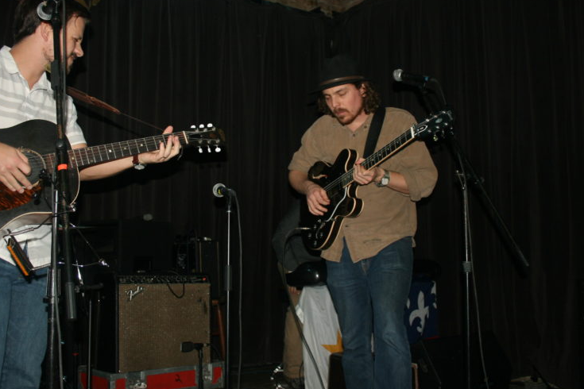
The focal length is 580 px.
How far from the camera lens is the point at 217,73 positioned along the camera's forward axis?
5.99m

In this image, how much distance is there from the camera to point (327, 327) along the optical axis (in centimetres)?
451

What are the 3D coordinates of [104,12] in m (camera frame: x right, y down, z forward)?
(-1.75, -1.70, 5.36)

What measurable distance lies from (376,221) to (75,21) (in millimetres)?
1674

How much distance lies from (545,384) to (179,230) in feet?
11.1

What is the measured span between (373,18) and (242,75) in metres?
1.56

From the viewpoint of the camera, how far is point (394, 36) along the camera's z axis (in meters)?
6.06

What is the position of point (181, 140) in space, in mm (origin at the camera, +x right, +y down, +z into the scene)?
(-511, -252, 2686)

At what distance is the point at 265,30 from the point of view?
6.33 m

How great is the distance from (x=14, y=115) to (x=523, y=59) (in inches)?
164

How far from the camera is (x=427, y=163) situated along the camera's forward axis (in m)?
3.04

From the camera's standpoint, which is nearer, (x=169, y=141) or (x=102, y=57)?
(x=169, y=141)

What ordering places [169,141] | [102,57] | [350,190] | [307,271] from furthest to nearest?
[102,57], [307,271], [350,190], [169,141]

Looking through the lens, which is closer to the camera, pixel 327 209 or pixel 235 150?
pixel 327 209

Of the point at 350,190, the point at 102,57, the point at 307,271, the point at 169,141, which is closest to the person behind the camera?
the point at 169,141

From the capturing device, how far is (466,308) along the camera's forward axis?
8.52 ft

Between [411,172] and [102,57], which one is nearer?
[411,172]

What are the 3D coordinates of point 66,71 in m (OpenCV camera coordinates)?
(-0.78, -0.42, 2.00)

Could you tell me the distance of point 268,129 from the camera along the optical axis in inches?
247

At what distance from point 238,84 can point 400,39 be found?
174 centimetres

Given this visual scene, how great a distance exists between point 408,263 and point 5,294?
1823mm

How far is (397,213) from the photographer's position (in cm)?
299

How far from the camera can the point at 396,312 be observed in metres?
2.87
